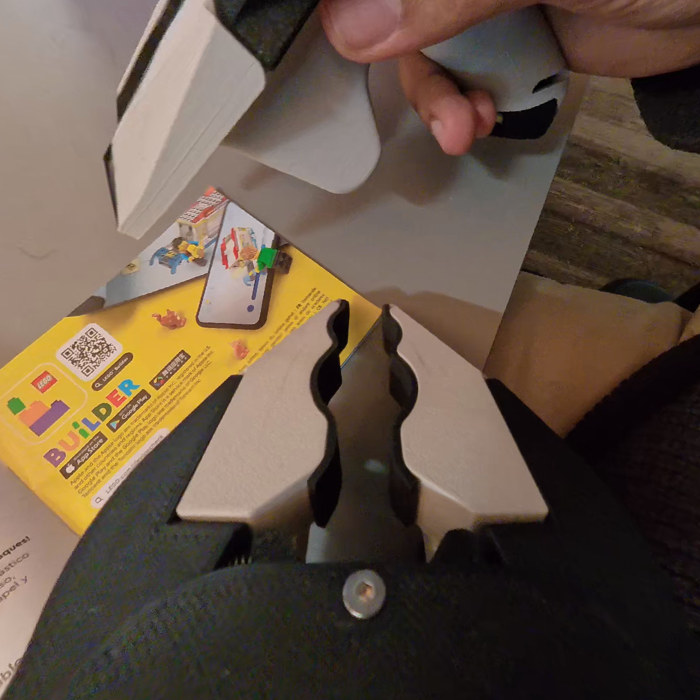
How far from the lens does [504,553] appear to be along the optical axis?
5.8cm

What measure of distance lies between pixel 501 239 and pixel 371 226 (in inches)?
2.41

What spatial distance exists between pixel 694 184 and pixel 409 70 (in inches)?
52.39

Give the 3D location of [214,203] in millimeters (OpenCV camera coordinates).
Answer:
(-63, -70, 176)

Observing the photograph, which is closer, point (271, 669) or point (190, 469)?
point (271, 669)

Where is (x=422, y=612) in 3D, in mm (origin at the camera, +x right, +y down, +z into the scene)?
(10, 35, 48)

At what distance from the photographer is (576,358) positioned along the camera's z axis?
8.22 inches

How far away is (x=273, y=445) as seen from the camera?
0.257 ft

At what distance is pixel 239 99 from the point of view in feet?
0.26

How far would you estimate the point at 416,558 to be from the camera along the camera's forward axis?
135mm

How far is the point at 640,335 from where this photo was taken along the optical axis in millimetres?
216

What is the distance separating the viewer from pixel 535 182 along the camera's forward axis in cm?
17.4

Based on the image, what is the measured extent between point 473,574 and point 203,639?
3.7cm

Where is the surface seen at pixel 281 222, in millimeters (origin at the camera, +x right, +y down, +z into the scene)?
(-31, -60, 173)

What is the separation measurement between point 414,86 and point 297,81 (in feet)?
0.17

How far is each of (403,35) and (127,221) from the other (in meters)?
0.08

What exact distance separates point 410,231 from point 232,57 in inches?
4.31

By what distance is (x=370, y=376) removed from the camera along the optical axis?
153 mm

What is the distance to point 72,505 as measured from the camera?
0.14 metres

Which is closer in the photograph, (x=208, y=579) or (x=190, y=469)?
(x=208, y=579)
